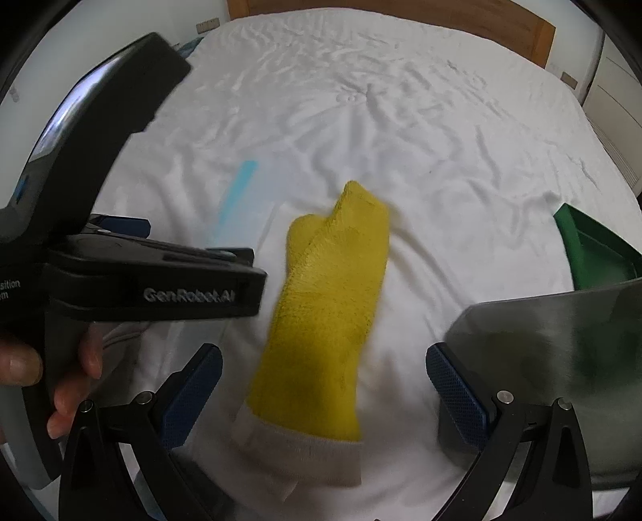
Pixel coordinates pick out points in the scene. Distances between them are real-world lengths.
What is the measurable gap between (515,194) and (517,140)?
0.09 m

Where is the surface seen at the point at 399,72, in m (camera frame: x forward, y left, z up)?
(0.227, -0.095, 0.253)

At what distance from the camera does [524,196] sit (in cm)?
17.7

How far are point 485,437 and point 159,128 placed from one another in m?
0.41

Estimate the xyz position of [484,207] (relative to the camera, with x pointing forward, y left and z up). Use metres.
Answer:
(0.177, -0.138, 0.056)

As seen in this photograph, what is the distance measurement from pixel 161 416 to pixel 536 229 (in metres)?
0.28

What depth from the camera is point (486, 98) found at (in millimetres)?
204

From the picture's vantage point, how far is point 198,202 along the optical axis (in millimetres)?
205

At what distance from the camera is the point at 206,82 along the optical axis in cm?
26.1

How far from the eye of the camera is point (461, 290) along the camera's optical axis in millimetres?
161

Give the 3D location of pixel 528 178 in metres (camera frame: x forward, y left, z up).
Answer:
(0.180, -0.212, 0.099)

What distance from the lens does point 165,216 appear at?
0.20 metres

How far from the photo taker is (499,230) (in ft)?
0.56

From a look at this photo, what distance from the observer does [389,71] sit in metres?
0.23

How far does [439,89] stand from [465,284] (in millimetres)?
233

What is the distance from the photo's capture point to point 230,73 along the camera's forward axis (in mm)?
262

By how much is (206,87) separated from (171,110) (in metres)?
0.06
